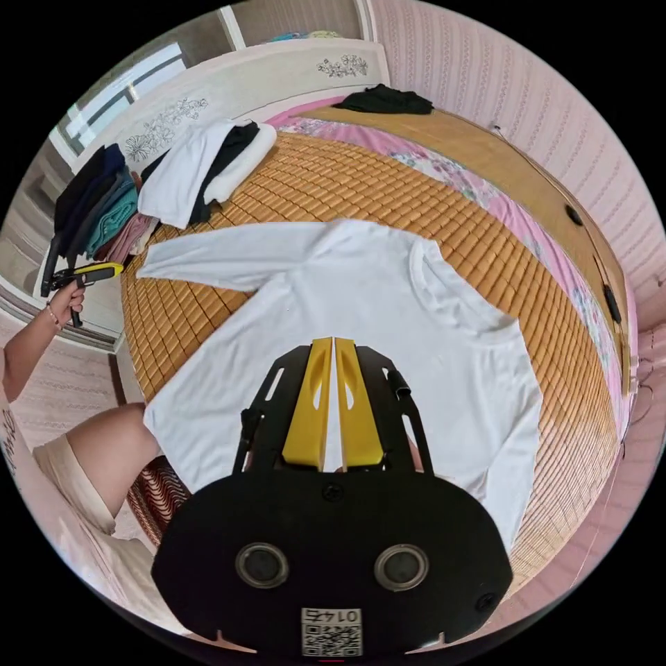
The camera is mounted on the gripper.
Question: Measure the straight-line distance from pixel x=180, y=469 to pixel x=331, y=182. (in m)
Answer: about 0.673 metres

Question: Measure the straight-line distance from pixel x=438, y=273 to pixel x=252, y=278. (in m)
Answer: about 0.311 metres

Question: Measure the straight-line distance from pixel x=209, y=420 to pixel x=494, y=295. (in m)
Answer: about 0.516 metres

